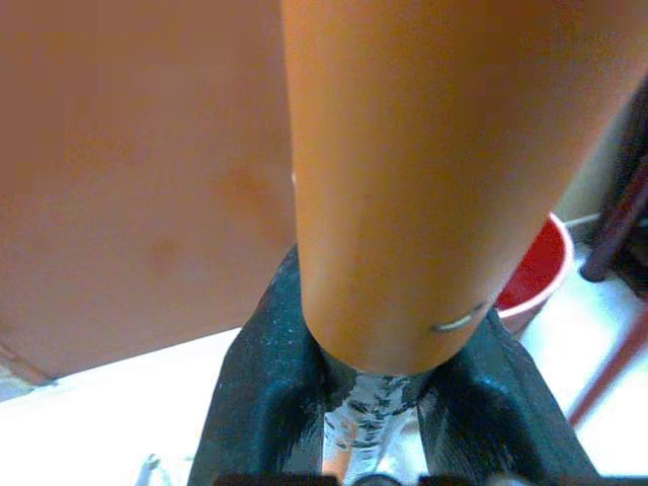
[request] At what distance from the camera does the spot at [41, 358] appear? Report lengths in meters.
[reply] I'd say 0.826 meters.
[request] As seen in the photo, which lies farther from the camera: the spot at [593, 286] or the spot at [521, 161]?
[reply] The spot at [593, 286].
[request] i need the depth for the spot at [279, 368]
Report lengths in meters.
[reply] Estimated at 0.060 meters.
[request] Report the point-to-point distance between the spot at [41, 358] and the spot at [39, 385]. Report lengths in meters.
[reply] Straight line: 0.103 meters.
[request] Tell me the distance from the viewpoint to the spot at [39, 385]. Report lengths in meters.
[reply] 0.885 meters, roughly.
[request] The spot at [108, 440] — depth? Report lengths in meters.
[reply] I'd say 0.801 meters.
